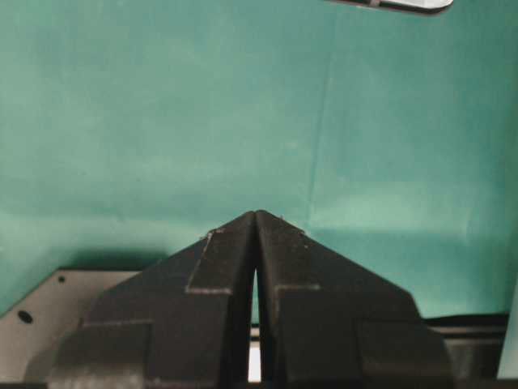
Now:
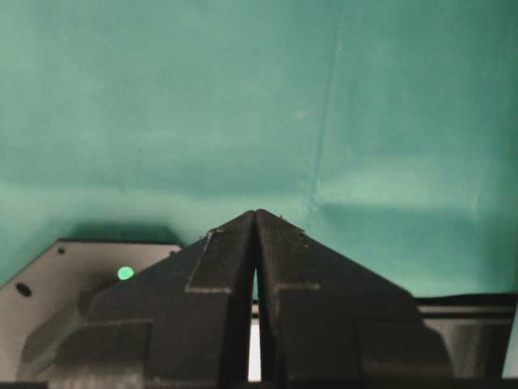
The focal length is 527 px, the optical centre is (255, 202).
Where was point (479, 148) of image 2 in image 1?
[469, 173]
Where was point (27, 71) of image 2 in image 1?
[28, 106]
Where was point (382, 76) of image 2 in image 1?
[372, 106]
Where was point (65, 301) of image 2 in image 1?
[66, 328]
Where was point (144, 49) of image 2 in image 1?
[141, 84]
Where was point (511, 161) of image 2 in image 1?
[500, 185]
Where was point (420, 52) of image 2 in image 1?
[409, 82]
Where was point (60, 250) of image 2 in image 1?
[60, 279]
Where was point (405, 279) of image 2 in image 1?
hidden
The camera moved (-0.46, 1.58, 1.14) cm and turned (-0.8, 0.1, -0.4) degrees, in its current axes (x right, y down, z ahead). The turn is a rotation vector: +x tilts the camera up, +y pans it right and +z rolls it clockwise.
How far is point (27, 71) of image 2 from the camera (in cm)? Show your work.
Match in image 1: (28, 106)
Lens distortion: small
Without the rotation = (28, 106) rotated by (0.8, -0.1, 0.4) degrees = (27, 97)
Parallax in y = 97 - 71 = 26 px
Pixels from centre = 97 - 202 = -105 px
Depth = (focal length * move down - pixels from centre * move ahead) / parallax = (527 * 1.58 - (-105) * 1.14) / 26 = (832.66 - (-119.7)) / 26 = 952.36 / 26 = 36.6 cm
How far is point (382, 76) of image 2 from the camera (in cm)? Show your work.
Match in image 1: (372, 106)
Lens distortion: small
Without the rotation = (372, 106) rotated by (0.8, -0.1, 0.4) degrees = (372, 99)
Parallax in y = 99 - 76 = 23 px
Pixels from centre = 99 - 202 = -103 px
Depth = (focal length * move down - pixels from centre * move ahead) / parallax = (527 * 1.58 - (-103) * 1.14) / 23 = (832.66 - (-117.42)) / 23 = 950.08 / 23 = 41.3 cm
